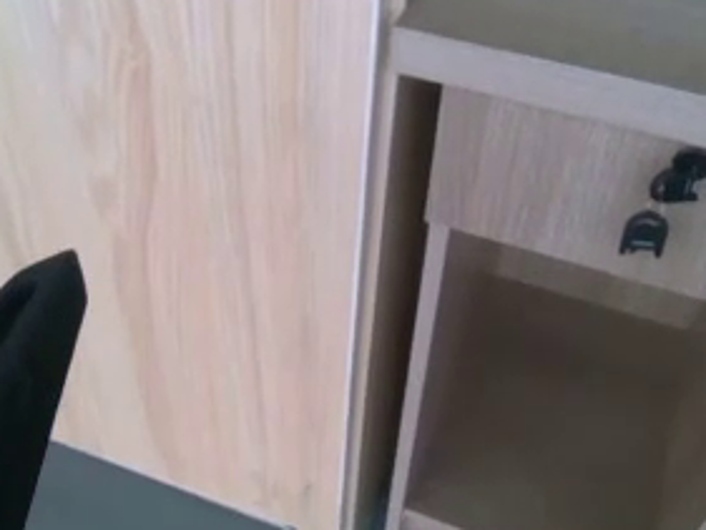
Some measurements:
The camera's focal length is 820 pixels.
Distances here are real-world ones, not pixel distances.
Pixel (332,189) is how far from pixel (388,528)? No need to be exact. Tell me briefly. The straight-line distance between pixel (388,528) and pixel (332,189) is 48 centimeters.
From the viewpoint of this shot, is pixel (488,162) under 40 centimeters away? Nope.
What distance is pixel (523,345) from the camera at? No need to be exact. Tell me briefly. The photo places pixel (523,345) at a depth of 102 centimeters.
depth of pixel (332,189)
No need to be exact. Tell me briefly. The distance from the camera to pixel (332,189) is 54 centimeters.
What's the depth to pixel (418,458)? No need to be exact. Tell me briefly. Pixel (418,458) appears at a camera distance of 83 centimeters.
What's the distance from my viewpoint to pixel (388,528)? No need to be exact. Tell me briefly. The photo places pixel (388,528) at a depth of 89 centimeters.
